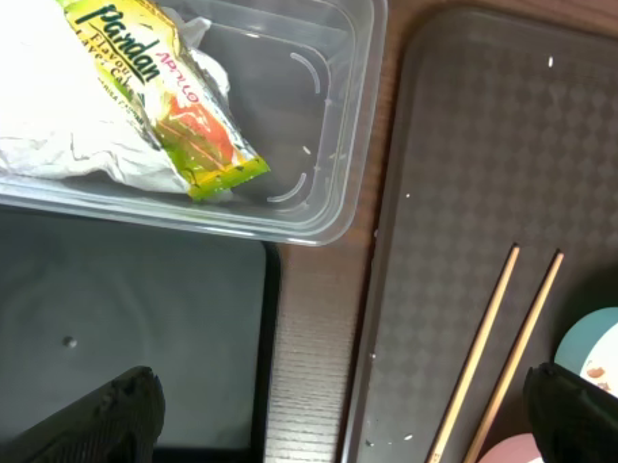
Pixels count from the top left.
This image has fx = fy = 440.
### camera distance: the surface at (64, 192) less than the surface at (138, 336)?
yes

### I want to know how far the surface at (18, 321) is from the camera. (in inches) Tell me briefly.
Maybe 11.8 inches.

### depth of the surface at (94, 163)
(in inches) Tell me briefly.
11.0 inches.

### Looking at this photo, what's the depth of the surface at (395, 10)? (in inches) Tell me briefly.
Maybe 11.8 inches.

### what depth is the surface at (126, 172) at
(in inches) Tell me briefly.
Estimated at 11.1 inches.

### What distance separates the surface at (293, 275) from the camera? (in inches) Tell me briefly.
That's 12.3 inches.

